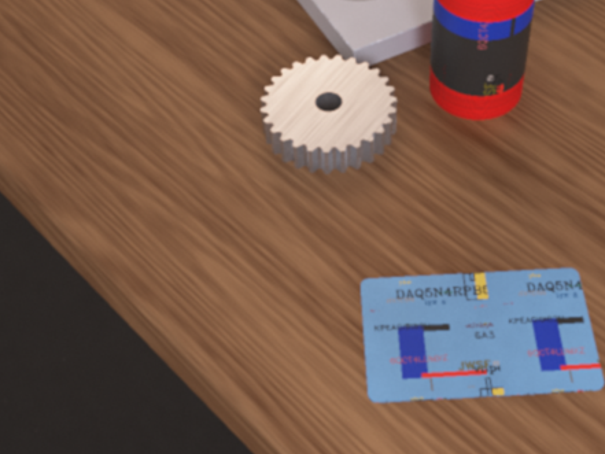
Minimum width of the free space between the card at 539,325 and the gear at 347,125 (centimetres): 5.7 cm
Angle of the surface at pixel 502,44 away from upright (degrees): 0°
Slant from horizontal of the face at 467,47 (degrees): 90°
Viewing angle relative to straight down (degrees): 38°
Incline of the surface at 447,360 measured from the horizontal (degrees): 0°
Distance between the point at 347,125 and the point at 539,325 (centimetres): 11.9 cm
